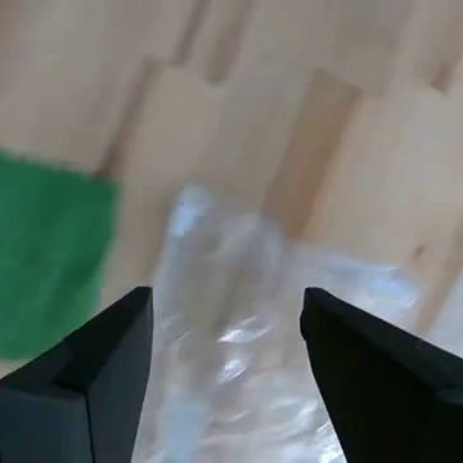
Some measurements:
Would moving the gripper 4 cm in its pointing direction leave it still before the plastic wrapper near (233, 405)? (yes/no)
Yes

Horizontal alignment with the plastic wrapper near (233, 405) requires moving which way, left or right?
Right

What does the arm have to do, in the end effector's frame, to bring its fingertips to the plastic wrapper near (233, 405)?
Right 1.3 cm / down 12.0 cm / forward 9.2 cm

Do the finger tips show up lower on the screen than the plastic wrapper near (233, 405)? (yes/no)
No

